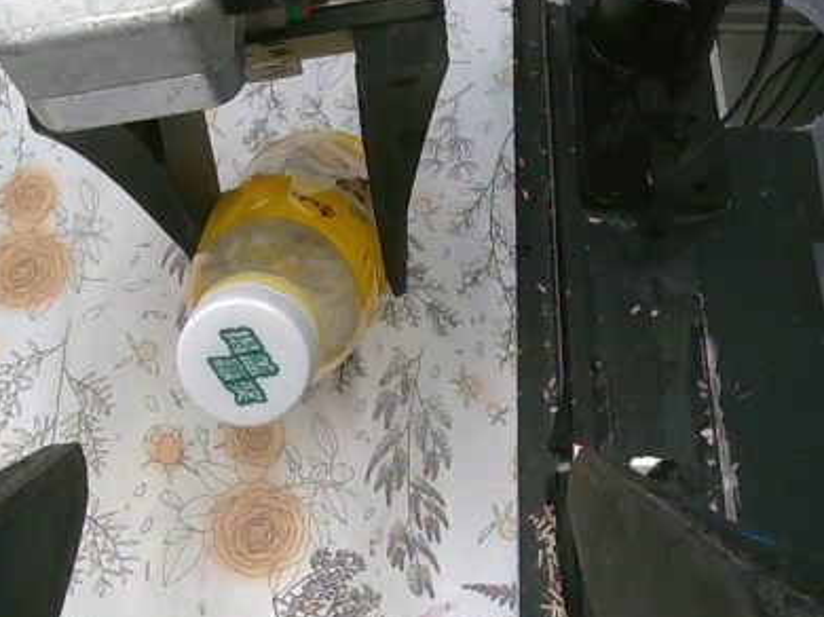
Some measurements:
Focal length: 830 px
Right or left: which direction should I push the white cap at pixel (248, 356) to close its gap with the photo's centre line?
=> Right
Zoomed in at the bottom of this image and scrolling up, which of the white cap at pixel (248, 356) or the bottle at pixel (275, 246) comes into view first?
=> The white cap
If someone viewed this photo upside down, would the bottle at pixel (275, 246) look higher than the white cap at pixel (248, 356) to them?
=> No
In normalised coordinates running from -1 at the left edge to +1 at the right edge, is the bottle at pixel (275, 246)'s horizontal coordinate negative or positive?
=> Negative
